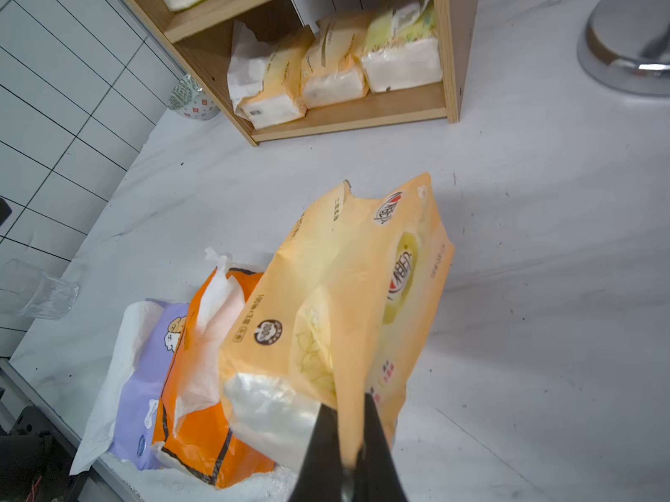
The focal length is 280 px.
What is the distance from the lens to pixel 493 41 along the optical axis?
340mm

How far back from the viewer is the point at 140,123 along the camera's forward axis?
73.1 cm

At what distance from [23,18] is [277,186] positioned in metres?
0.61

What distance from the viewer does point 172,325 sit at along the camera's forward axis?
28.4cm

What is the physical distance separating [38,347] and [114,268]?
175mm

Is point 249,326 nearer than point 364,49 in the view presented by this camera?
Yes

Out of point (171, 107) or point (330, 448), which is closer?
point (330, 448)

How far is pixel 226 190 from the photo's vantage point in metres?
0.46

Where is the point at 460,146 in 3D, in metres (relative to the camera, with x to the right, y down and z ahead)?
(0.137, -0.106, 0.299)

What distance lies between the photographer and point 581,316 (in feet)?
0.64

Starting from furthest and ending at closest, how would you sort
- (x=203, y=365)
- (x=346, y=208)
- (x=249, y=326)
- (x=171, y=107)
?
1. (x=171, y=107)
2. (x=203, y=365)
3. (x=346, y=208)
4. (x=249, y=326)

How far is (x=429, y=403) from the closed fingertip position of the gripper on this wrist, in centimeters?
15.1

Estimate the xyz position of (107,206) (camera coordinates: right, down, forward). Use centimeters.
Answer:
(-49.0, -9.1, 63.5)

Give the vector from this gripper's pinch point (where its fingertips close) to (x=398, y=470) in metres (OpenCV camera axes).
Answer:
(0.042, 0.101, 0.112)

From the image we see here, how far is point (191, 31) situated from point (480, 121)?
337mm

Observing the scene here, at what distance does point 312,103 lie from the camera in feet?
1.35

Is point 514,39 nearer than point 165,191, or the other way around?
point 514,39

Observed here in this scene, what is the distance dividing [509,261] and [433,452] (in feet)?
0.50

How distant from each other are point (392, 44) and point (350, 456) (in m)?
0.38

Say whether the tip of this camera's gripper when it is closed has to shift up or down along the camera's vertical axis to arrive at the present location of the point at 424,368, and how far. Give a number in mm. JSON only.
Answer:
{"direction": "down", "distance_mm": 39}

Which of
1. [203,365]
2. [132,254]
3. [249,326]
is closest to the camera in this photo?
[249,326]

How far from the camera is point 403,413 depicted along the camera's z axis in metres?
0.22

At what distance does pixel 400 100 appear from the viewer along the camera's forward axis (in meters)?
0.35

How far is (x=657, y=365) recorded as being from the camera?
167 mm

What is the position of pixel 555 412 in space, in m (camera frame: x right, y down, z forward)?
(0.148, 0.100, 0.180)

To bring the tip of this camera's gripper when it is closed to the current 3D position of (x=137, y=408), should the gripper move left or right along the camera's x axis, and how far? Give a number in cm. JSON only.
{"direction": "left", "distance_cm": 17.7}

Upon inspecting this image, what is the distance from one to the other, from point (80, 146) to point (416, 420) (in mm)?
820
